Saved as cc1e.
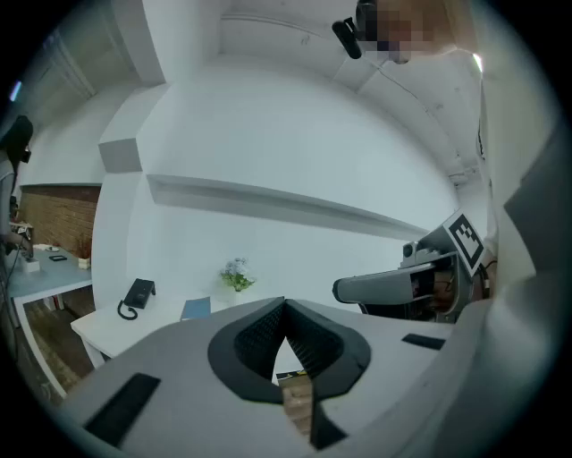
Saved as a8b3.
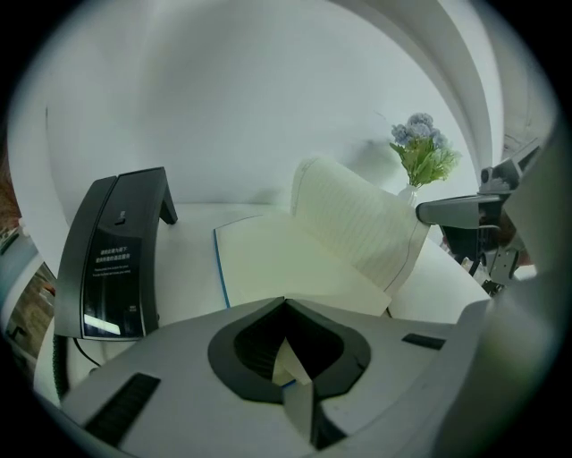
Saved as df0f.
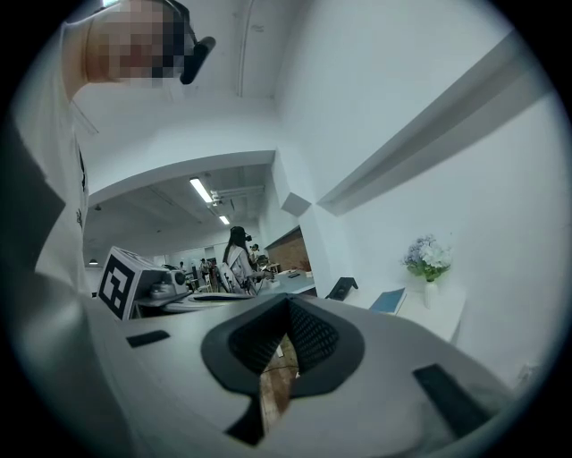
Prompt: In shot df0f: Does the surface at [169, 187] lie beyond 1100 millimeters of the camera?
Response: Yes.

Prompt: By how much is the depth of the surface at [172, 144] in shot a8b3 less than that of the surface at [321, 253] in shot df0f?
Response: 870 millimeters.

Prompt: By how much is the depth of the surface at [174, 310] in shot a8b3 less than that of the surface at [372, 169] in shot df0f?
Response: 556 millimeters.

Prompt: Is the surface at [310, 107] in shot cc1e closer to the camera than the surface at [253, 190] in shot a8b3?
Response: No.

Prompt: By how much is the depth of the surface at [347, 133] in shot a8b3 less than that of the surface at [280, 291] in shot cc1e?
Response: 581 millimeters.

